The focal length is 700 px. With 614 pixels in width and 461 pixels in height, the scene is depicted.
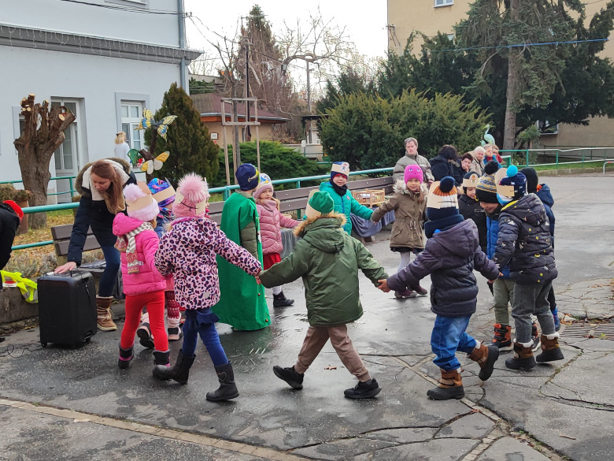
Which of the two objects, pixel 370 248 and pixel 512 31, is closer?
pixel 370 248

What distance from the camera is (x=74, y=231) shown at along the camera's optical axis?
6.75 m

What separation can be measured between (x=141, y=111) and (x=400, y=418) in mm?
16161

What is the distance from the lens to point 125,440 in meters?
4.49

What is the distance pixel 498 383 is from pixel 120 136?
11120 millimetres

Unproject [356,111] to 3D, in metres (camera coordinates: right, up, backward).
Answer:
(1.36, 3.24, -18.97)

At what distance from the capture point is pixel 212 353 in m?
5.20

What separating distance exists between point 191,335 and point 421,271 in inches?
71.0

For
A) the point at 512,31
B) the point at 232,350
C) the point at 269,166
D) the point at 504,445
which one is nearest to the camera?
the point at 504,445

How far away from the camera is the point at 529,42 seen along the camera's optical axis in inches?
1236

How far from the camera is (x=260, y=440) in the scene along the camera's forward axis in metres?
4.46

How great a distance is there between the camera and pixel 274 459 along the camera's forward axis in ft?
13.7

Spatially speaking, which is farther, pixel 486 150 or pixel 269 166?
pixel 269 166

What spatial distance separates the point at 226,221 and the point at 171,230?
1.66 m

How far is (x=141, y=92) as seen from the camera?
748 inches

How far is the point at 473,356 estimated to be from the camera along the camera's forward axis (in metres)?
5.26

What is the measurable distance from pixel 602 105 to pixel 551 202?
29422 millimetres

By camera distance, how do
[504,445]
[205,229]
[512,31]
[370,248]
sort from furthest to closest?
[512,31]
[370,248]
[205,229]
[504,445]

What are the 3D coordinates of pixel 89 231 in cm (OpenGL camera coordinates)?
(-253, -1, -811)

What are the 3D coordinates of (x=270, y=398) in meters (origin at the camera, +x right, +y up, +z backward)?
(-0.27, -1.25, -5.20)

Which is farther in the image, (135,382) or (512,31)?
(512,31)

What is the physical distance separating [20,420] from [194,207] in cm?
193

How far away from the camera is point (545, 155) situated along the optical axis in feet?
112
